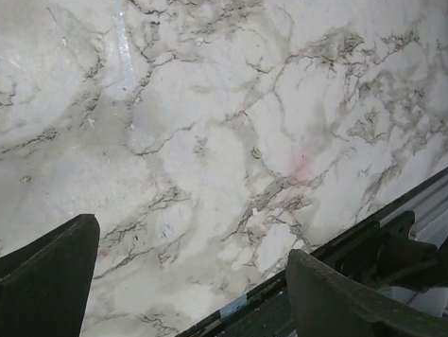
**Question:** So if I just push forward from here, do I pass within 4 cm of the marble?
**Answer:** No.

